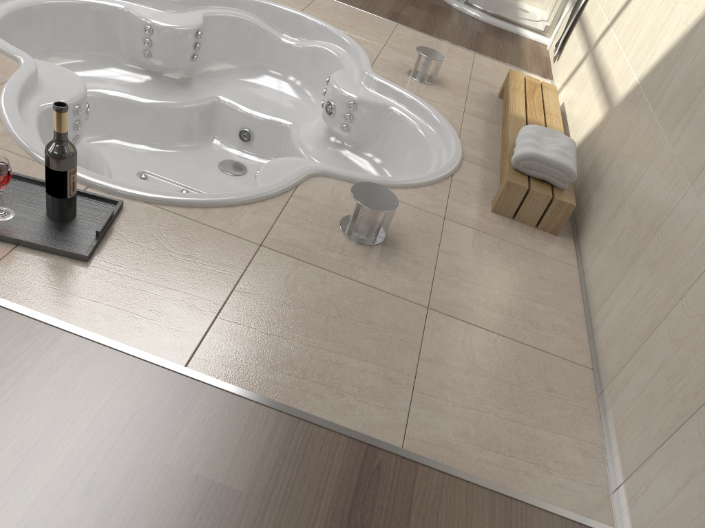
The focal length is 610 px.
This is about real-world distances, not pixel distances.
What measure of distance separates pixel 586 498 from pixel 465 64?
8.84 feet

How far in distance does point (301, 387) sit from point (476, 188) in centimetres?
127

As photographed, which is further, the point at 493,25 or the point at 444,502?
the point at 493,25

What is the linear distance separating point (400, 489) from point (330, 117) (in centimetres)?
207

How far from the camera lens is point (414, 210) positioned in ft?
6.84

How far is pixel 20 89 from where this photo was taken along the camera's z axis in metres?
1.94

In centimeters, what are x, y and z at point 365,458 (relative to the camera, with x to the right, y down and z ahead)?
(3, 40, 127)

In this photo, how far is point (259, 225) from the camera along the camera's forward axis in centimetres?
177

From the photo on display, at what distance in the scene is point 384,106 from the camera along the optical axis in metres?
2.84

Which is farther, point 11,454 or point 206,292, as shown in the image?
point 206,292

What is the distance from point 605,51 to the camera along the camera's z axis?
2.83m

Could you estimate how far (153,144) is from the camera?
10.1 feet

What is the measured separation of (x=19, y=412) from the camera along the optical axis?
113cm

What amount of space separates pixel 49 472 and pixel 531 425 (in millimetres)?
1045

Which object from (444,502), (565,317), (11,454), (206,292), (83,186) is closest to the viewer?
(11,454)

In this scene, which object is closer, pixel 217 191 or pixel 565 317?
pixel 565 317

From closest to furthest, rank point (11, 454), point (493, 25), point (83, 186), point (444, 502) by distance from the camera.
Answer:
point (11, 454) < point (444, 502) < point (83, 186) < point (493, 25)

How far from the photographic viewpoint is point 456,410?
4.73 ft

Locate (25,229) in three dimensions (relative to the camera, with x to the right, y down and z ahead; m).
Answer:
(-0.79, -0.08, 1.48)

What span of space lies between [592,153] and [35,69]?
2.09 meters

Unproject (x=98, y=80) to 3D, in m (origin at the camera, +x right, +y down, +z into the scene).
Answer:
(-1.22, -0.88, 2.94)

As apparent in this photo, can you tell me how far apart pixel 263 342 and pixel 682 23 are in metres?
1.75

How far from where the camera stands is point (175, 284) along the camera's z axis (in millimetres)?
1493
